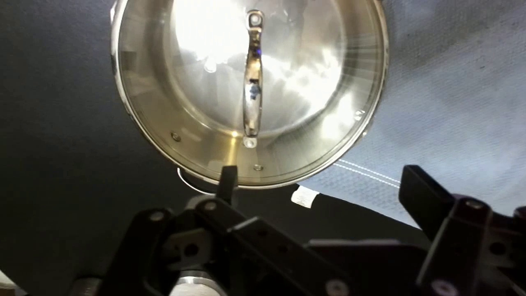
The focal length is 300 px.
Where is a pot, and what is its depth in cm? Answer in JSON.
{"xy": [276, 124], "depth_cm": 41.3}
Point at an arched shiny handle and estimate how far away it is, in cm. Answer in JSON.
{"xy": [252, 87], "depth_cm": 21.7}
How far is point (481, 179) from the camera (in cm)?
47.2
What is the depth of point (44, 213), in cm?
47.6
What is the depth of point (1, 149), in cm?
42.1
